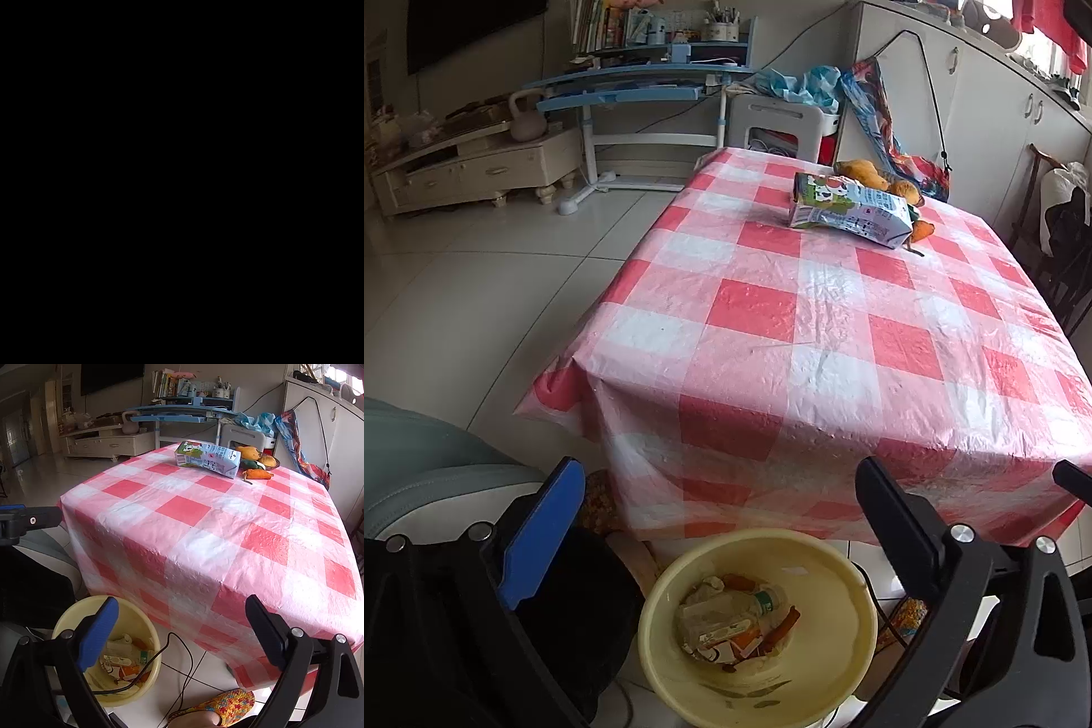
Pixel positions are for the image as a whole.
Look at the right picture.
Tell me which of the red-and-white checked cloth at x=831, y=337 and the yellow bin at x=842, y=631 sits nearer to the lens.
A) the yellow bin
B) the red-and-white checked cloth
B) the red-and-white checked cloth
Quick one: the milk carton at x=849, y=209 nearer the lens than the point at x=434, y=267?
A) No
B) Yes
B) Yes
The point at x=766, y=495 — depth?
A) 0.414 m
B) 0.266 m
B) 0.266 m
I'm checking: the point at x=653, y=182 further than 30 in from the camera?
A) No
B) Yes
B) Yes
